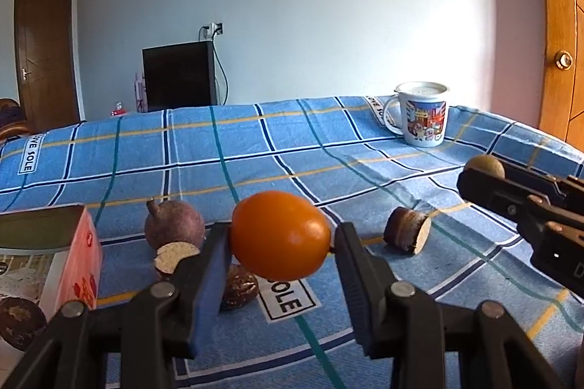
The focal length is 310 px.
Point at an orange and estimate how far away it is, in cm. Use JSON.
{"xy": [278, 234], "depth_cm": 10.5}
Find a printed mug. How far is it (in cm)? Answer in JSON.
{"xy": [422, 106], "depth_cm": 46.0}
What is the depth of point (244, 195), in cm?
34.1
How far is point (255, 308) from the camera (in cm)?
18.6
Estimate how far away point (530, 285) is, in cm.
16.5
